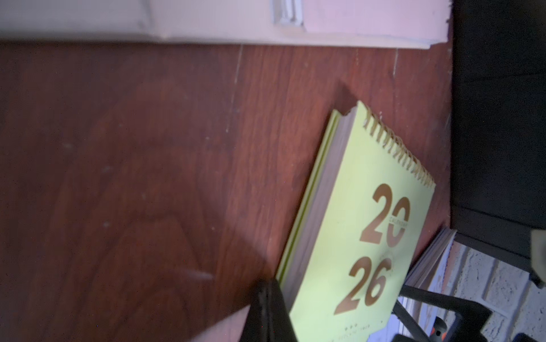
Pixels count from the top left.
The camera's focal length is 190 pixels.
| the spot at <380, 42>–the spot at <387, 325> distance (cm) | 27 |
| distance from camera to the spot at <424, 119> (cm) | 17 |
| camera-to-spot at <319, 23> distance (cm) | 7 |
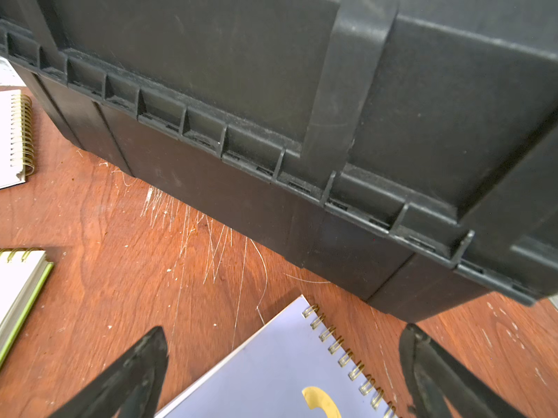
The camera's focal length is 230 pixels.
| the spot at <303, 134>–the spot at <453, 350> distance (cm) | 19 |
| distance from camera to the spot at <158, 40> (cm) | 12 |
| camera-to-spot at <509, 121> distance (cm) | 7 |
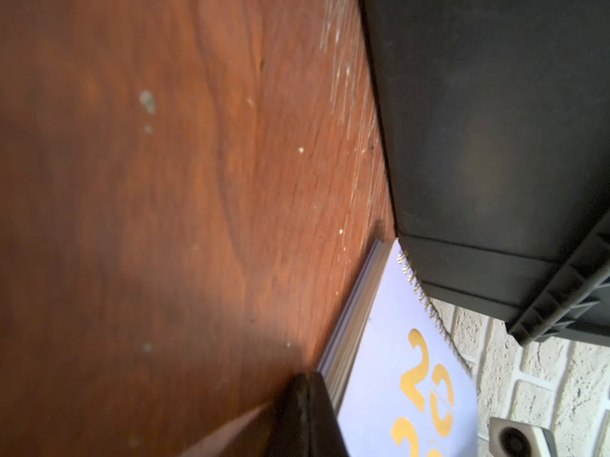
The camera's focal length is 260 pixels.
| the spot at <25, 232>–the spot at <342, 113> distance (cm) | 9 |
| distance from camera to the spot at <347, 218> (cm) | 11 |
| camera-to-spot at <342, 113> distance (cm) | 9 |
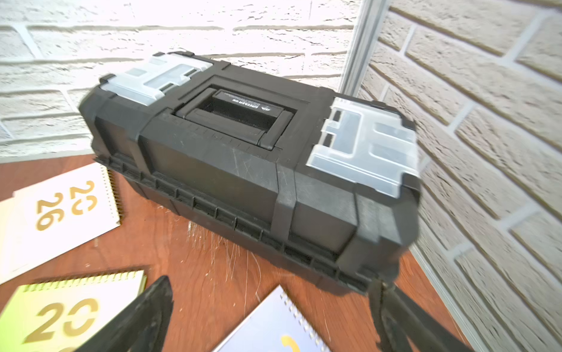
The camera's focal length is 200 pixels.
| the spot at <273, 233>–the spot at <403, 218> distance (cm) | 12 |
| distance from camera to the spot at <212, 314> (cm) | 26 |
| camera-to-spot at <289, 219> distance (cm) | 19 |
